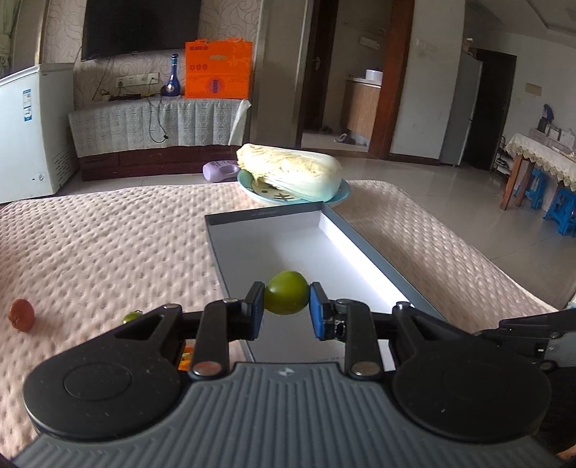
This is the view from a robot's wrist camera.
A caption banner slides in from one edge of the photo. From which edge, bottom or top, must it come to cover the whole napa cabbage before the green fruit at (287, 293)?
Top.
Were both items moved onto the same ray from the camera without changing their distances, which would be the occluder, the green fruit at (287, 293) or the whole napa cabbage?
The green fruit.
